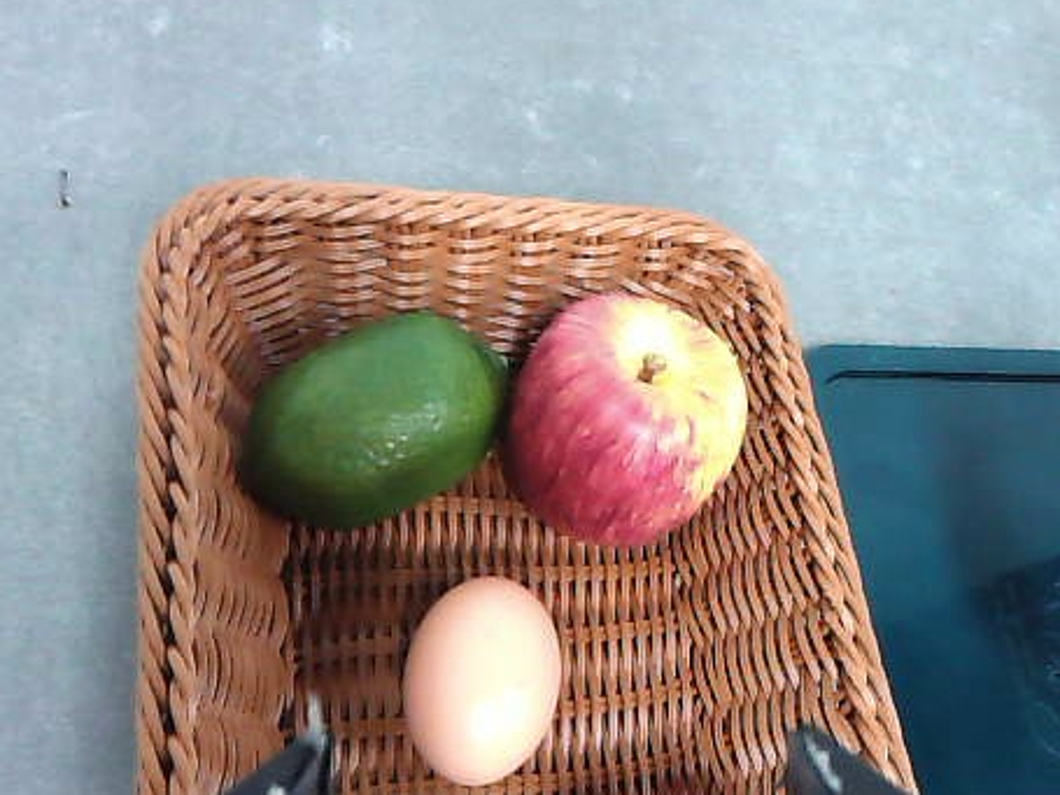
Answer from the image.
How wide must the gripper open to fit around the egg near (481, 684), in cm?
About 4.3 cm

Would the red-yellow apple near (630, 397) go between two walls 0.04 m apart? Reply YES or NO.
NO

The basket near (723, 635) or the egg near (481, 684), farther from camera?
The basket

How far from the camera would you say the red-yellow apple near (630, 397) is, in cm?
About 29.4 cm

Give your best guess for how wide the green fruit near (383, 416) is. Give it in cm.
About 5.1 cm

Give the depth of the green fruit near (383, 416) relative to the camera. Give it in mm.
About 290 mm

